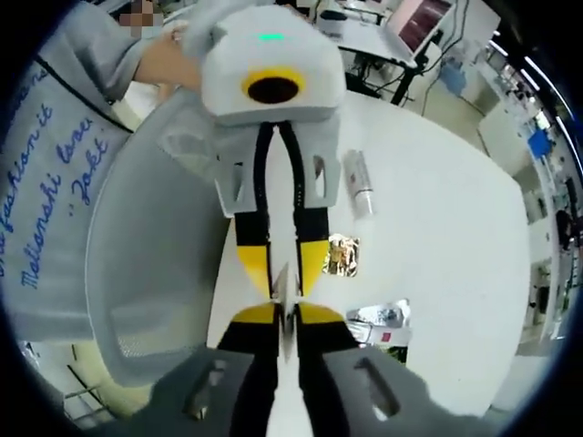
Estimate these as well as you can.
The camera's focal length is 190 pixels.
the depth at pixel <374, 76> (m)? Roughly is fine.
1.48m from the camera.
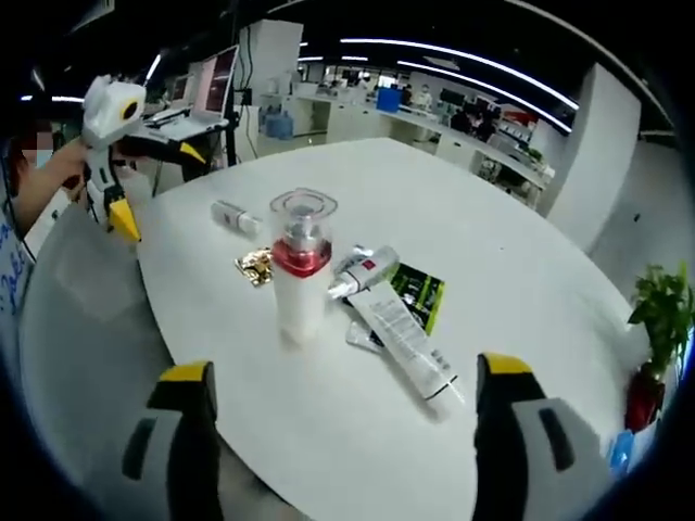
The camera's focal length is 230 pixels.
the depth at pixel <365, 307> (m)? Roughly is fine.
0.26m from the camera.
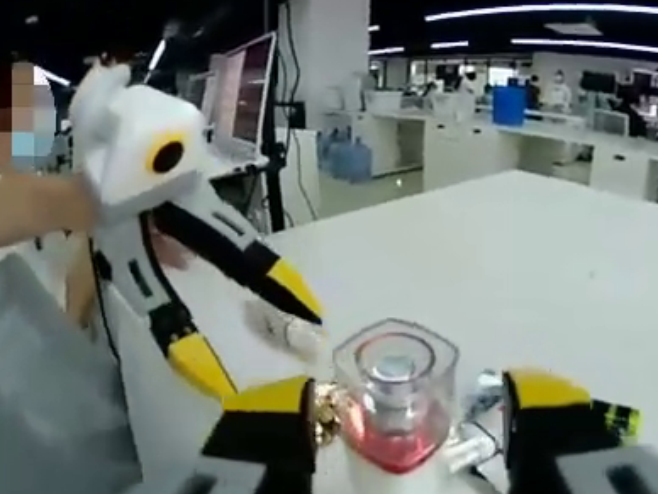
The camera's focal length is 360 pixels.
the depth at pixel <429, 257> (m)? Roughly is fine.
0.54m from the camera.
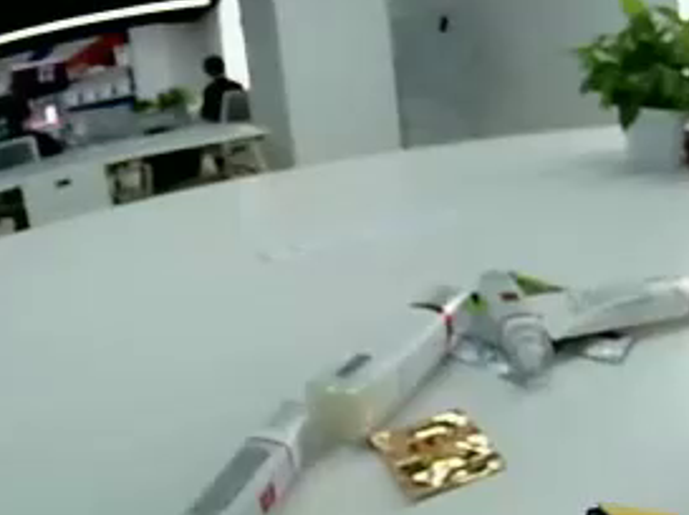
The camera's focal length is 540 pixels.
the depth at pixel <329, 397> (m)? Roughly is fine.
0.30m from the camera.
